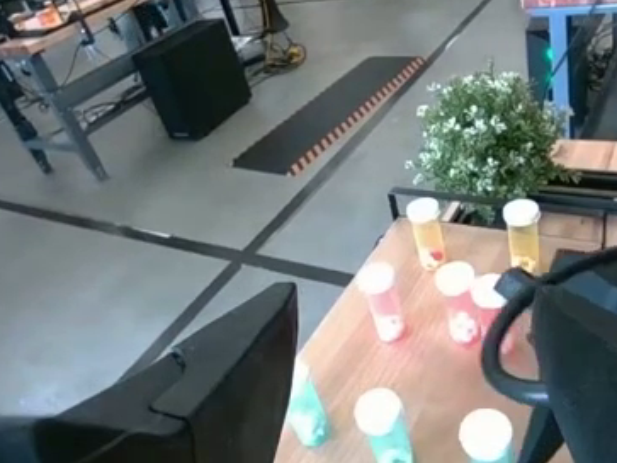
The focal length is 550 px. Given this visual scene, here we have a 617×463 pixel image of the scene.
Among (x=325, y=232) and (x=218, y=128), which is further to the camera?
(x=218, y=128)

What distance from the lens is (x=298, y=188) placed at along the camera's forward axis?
2.65 meters

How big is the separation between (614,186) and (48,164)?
145.66 inches

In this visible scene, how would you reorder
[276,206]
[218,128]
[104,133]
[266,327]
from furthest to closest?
1. [104,133]
2. [218,128]
3. [276,206]
4. [266,327]

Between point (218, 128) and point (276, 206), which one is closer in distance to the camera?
point (276, 206)

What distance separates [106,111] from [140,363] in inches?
92.48

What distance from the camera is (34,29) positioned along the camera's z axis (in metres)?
3.22

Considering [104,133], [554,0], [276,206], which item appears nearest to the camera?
[554,0]

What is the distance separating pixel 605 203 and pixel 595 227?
0.04 meters

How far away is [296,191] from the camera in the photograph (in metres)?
2.64

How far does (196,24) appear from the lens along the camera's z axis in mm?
3429

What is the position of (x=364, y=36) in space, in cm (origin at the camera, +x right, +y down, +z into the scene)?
(43.7, -149.3, 415.9)

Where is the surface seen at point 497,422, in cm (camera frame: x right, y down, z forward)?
(9.9, 10.0, 28.1)

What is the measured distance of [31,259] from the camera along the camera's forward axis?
281.6 centimetres

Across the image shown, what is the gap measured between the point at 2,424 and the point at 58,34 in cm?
351.6

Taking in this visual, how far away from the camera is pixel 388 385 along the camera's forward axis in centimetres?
39.4

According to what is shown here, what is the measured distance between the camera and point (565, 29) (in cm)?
149.8

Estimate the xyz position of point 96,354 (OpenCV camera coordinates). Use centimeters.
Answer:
(-75.9, 44.5, 210.8)

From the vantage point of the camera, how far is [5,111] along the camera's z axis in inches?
142.78

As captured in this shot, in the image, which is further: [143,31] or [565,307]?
[143,31]

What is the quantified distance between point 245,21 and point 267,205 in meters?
2.86

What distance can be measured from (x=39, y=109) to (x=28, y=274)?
1.76 metres

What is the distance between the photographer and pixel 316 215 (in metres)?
2.43
